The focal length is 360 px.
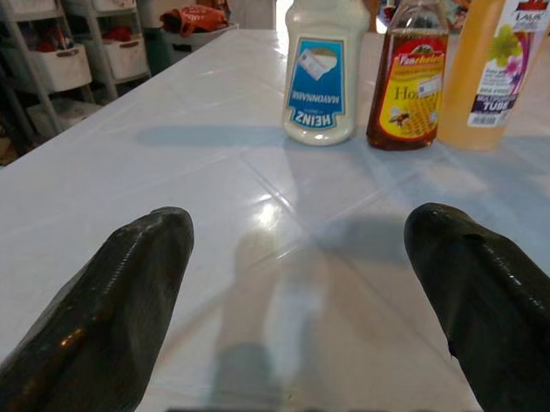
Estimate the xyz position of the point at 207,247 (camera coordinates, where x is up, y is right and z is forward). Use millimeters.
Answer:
(-23, -36, 195)

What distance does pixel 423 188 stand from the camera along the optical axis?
0.796ft

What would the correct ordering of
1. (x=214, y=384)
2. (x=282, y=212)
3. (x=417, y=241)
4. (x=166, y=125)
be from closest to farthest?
(x=417, y=241), (x=214, y=384), (x=282, y=212), (x=166, y=125)

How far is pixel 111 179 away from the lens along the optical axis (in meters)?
0.257

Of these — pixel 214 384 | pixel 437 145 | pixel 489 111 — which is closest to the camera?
pixel 214 384

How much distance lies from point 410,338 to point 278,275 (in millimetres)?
66

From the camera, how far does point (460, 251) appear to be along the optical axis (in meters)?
0.076

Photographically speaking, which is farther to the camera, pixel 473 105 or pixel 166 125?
pixel 166 125

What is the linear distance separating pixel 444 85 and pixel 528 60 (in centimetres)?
5.6

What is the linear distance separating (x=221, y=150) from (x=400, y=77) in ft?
0.476

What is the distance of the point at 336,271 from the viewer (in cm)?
17.9

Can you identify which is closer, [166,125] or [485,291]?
[485,291]

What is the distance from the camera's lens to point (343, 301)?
0.537 feet

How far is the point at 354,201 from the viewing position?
0.756 feet

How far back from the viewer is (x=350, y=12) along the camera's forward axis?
0.225 meters

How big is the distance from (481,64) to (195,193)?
216 millimetres

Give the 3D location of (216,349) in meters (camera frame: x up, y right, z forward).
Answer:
(-0.058, -0.024, 0.145)

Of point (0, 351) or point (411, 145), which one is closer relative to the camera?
point (0, 351)

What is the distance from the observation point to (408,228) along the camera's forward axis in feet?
0.341

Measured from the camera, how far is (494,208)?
0.222 m

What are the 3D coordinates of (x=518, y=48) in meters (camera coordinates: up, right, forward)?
(0.104, 0.160, 0.231)

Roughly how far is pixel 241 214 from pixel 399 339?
0.114 metres

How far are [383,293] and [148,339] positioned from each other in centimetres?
12.2
